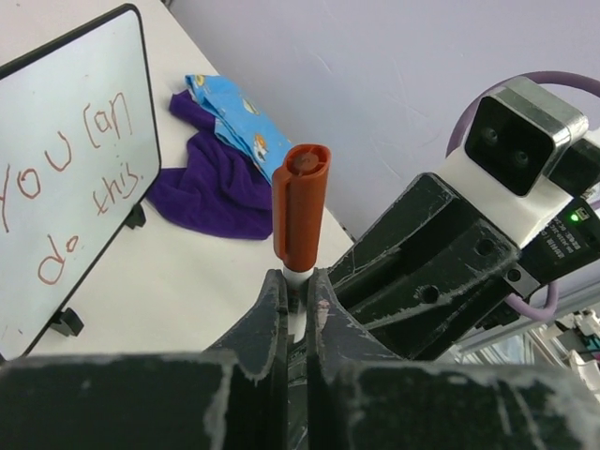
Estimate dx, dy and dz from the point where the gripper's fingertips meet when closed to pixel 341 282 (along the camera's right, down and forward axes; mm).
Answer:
(19, 7, 35)

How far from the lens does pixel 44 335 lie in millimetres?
374

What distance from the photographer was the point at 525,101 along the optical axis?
0.582 ft

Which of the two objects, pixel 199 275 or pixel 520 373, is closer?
pixel 520 373

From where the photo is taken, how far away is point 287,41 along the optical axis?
0.83 meters

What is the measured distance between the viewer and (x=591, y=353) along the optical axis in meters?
1.30

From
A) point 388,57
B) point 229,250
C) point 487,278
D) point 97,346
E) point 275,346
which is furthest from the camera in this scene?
point 388,57

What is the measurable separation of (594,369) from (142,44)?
1535 millimetres

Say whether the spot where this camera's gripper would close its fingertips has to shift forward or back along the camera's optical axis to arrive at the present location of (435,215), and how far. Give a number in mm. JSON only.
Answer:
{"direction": "forward", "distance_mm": 43}

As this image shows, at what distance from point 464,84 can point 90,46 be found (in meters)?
0.61

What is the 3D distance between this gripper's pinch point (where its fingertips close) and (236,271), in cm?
44.2

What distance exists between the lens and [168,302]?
1.570ft

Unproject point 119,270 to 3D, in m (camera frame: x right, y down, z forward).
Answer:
(-0.204, 0.051, 0.458)

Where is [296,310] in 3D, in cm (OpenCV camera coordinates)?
(-0.1, 2.8, 13.2)

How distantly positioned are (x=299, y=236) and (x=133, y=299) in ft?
1.29

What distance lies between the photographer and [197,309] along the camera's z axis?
0.50m

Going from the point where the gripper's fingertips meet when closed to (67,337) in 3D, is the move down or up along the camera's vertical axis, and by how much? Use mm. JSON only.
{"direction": "down", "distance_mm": 88}

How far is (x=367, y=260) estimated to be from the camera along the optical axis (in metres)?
0.19

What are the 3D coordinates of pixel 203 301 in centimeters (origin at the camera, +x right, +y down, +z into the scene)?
(-12.2, 9.7, 51.4)

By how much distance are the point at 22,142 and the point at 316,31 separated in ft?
2.10

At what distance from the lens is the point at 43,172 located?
0.32 m

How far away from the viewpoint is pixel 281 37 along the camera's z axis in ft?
2.72

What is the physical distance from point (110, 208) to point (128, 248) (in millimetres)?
72

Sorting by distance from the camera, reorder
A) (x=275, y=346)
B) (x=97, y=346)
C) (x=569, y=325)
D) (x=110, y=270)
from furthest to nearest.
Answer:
1. (x=569, y=325)
2. (x=110, y=270)
3. (x=97, y=346)
4. (x=275, y=346)

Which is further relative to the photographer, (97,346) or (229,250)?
(229,250)

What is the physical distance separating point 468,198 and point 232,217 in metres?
0.45

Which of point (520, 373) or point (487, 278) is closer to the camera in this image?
point (520, 373)
